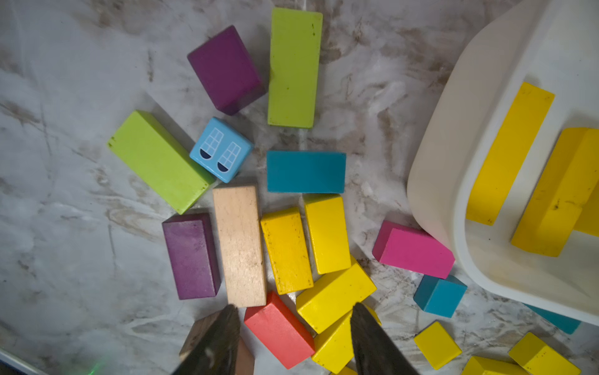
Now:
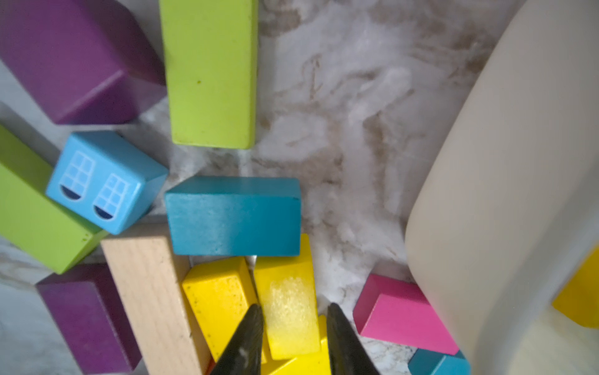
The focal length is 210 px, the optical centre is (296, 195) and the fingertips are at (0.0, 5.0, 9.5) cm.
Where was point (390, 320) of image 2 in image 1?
[400, 251]
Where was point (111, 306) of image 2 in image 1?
[208, 241]
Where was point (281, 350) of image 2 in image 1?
[325, 265]
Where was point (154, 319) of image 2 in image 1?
[238, 249]
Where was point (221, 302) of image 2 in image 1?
[286, 235]
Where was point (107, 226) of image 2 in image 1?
[223, 176]
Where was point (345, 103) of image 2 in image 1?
[366, 102]
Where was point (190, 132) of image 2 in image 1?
[278, 118]
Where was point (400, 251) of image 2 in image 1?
[404, 203]
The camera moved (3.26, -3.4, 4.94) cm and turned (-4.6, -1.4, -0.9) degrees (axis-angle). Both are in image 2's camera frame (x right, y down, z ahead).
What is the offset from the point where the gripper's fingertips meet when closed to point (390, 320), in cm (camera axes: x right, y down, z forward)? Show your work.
Same point in image 1: (400, 251)
Lens distortion: small
Corrected for the turn = (400, 251) rotated by (4.6, 1.4, 0.9) degrees = (404, 235)
Parallax in y = 235 - 320 = -85 px
Pixels from centre = 235 - 195 = 40 px
Depth = (focal length * move down - pixels from centre * move ahead) / parallax = (210 * (-3.4) - 40 * 4.94) / (-85) = (-714 - 197.6) / (-85) = -911.6 / (-85) = 10.7 cm
Right of the camera ≈ 4.8 cm
Down from the camera ≈ 5.9 cm
Offset = (right, down, depth) - fingertips = (4.8, 5.9, 10.7) - (0.0, 5.0, 9.5) = (4.8, 0.9, 1.2) cm
Between the fingers? maybe
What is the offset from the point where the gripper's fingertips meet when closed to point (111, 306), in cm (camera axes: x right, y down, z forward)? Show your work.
Same point in image 1: (208, 241)
Lens distortion: small
Corrected for the turn = (208, 241) rotated by (4.6, 1.4, 0.9) degrees = (215, 222)
Parallax in x = 215 - 111 = 104 px
Pixels from centre = 215 - 296 = -81 px
Depth = (focal length * move right - pixels from centre * move ahead) / parallax = (210 * 3.26 - (-81) * 4.94) / 104 = (684.6 - (-400.14)) / 104 = 1084.74 / 104 = 10.4 cm
Right of the camera ≈ -9.1 cm
Down from the camera ≈ 5.1 cm
Offset = (right, down, depth) - fingertips = (-9.1, 5.1, 10.4) - (0.0, 5.0, 9.5) = (-9.1, 0.1, 0.9) cm
Between the fingers? no
